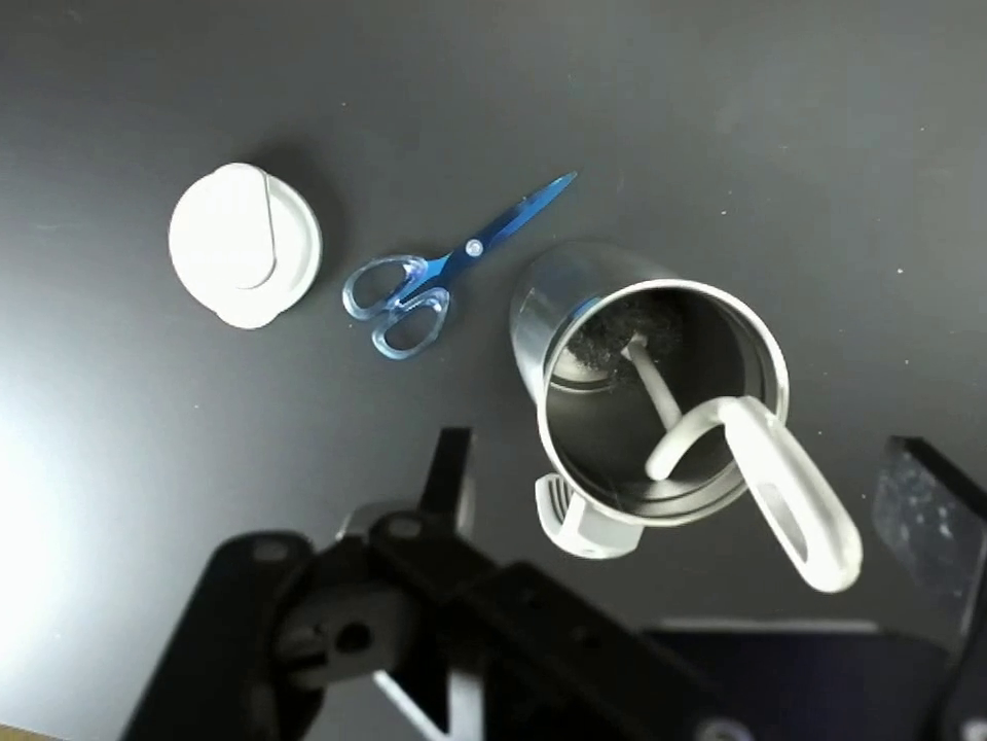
How wide is the round white lid at [244, 230], so I know how far to open the claw? Give it in cm.

8.8

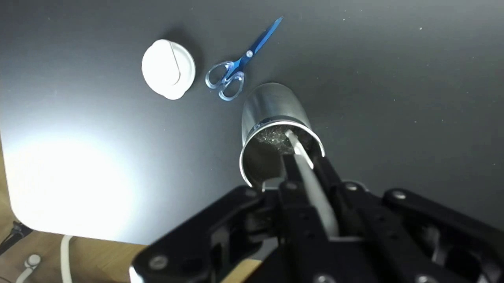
How wide is the white round lid at [168, 68], so I know how far to open the claw? Give it in cm.

8.8

